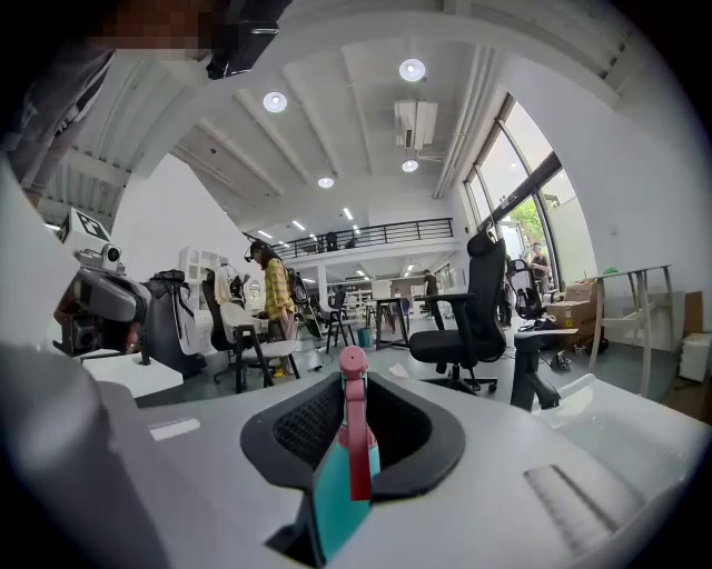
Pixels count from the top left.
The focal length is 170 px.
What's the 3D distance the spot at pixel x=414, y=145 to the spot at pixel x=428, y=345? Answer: It's about 544.8 centimeters.
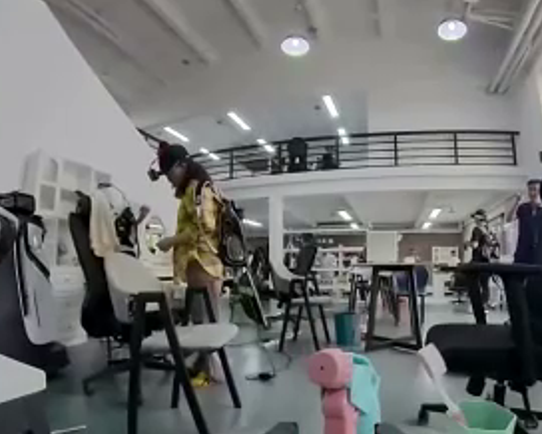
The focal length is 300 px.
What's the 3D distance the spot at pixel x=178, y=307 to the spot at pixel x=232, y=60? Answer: It's about 775.5 centimeters.
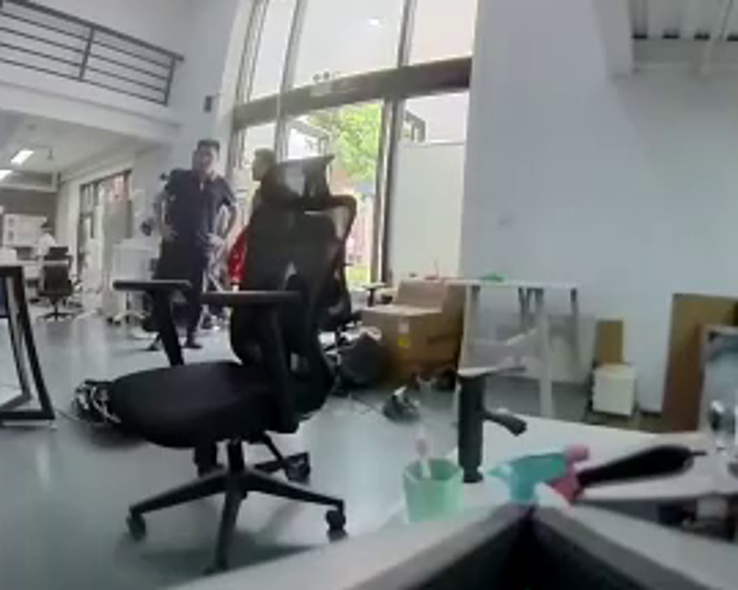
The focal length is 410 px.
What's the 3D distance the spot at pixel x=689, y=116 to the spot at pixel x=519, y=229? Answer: It's about 158.0 centimeters.
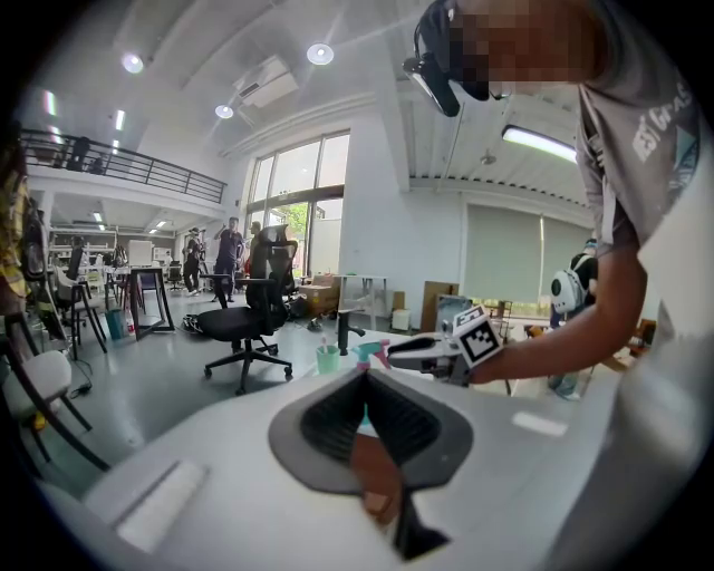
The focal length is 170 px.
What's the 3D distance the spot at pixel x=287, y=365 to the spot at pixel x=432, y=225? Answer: It's about 308.3 centimeters.
